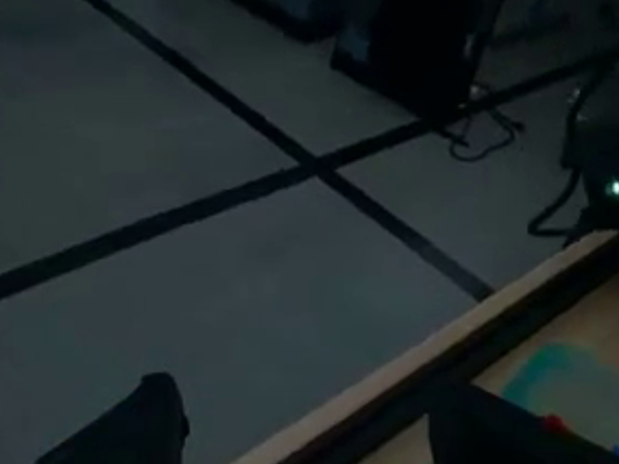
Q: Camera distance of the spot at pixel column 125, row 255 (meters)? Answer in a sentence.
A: It's 1.72 m away.
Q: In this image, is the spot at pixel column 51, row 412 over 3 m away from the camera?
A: Nope.
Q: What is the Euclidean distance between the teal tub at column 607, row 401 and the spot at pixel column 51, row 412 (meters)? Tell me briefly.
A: Roughly 1.18 m.
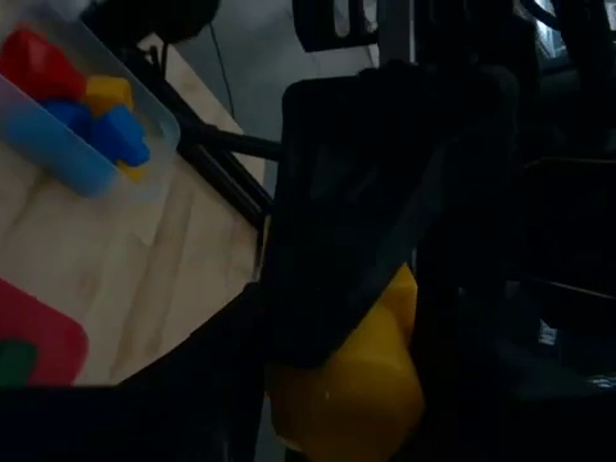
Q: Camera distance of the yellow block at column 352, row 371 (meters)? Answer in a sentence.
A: It's 0.07 m away.
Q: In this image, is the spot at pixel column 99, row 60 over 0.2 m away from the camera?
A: Yep.
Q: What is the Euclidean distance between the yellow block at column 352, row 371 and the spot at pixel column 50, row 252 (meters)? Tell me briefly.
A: Roughly 0.38 m.
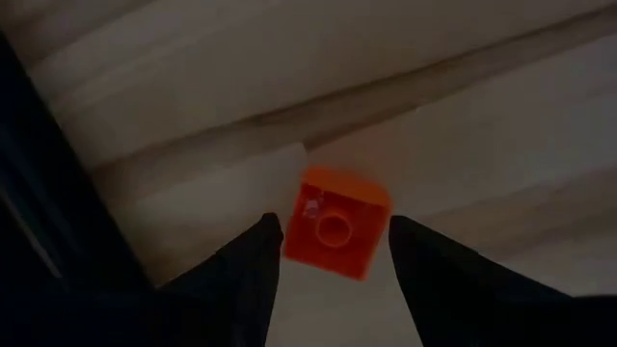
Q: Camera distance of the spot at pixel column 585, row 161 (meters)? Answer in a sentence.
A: It's 0.11 m away.
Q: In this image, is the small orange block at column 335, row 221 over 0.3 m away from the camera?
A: Nope.
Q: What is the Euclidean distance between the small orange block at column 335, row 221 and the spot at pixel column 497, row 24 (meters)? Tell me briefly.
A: Roughly 0.08 m.
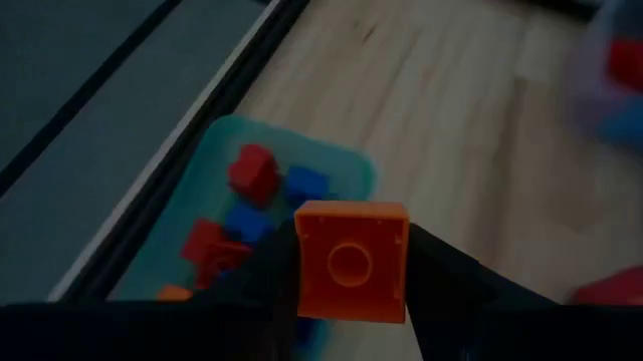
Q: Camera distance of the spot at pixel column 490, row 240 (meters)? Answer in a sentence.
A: It's 0.28 m away.
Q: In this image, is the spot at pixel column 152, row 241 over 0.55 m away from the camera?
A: Nope.
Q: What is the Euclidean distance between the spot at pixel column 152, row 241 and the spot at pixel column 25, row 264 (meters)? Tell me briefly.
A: Roughly 1.23 m.
